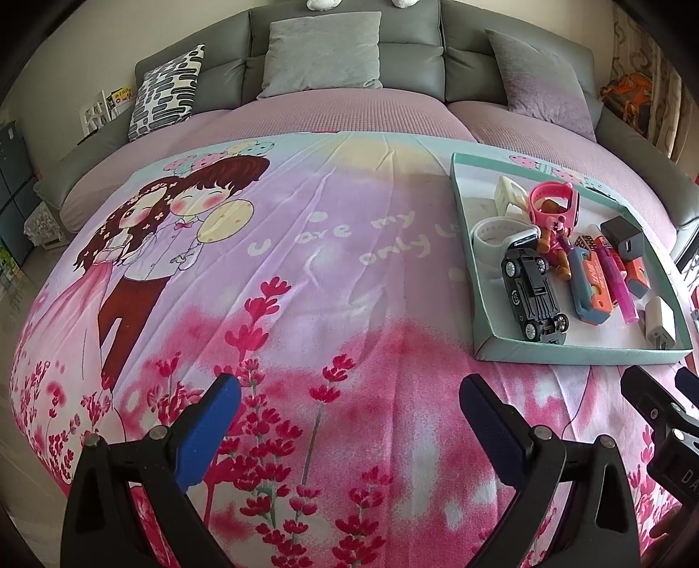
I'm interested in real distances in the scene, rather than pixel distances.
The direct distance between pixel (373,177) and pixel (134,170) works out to 73.1 centimetres.
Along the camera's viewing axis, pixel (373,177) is 27.6 centimetres out.
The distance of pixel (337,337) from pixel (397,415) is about 6.1 centimetres.
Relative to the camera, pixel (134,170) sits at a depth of 52.0 centimetres.
